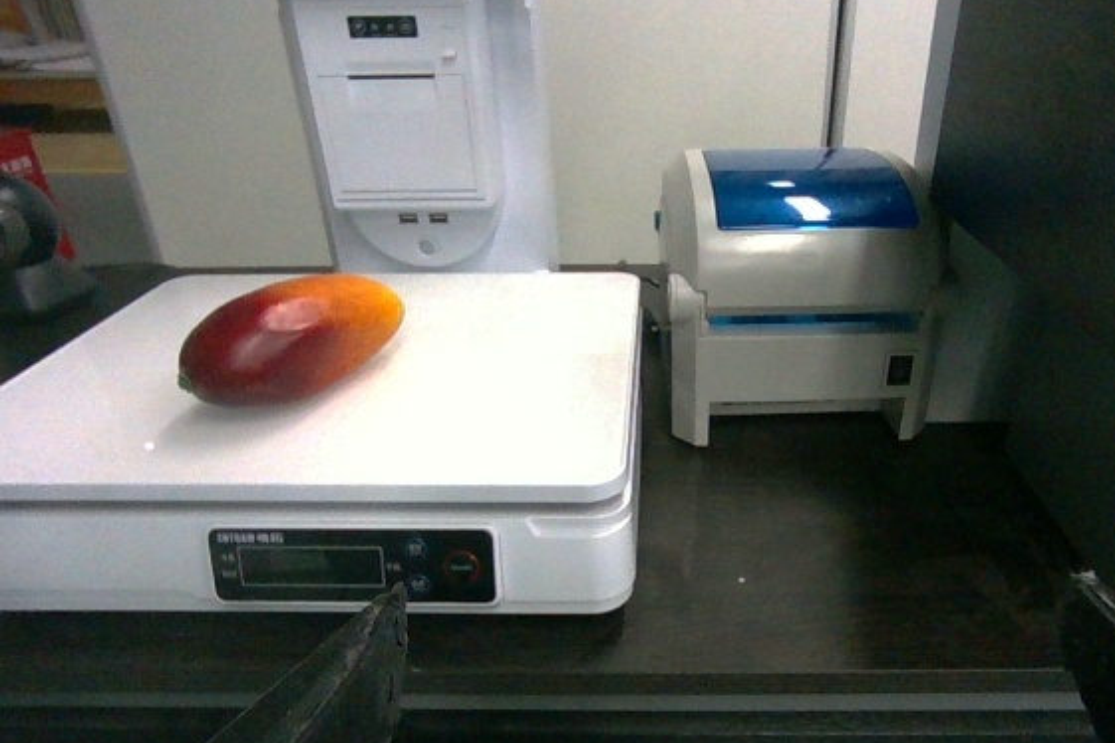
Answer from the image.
teleop here, will the mango fit between the pads at 4.5 cm open? True or false?

false

How long is it, the mango? Roughly is fine.

close to 11 cm

whats closer to the camera the mango or the dark wall panel

The dark wall panel, by the look of it.

